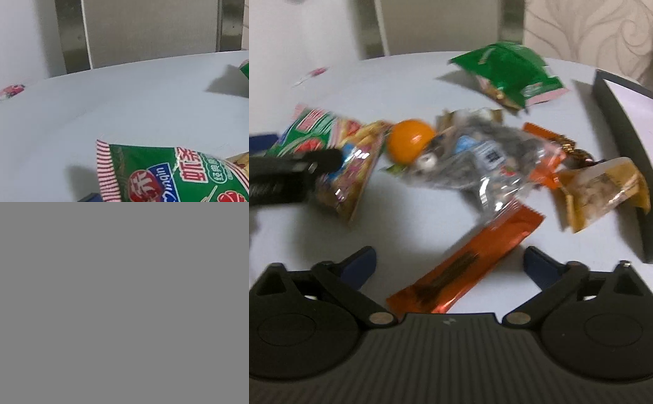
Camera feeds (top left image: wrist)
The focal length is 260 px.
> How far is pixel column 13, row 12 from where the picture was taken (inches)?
Approx. 20.2 inches
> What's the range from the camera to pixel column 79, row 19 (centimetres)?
Approx. 48.9 centimetres
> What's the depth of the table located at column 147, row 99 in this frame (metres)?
Approx. 0.338 metres
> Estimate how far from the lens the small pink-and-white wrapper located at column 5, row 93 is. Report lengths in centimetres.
Approx. 41.4 centimetres
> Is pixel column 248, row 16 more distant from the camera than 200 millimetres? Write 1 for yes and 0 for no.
1
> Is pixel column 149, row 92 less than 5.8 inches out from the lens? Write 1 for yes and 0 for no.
0
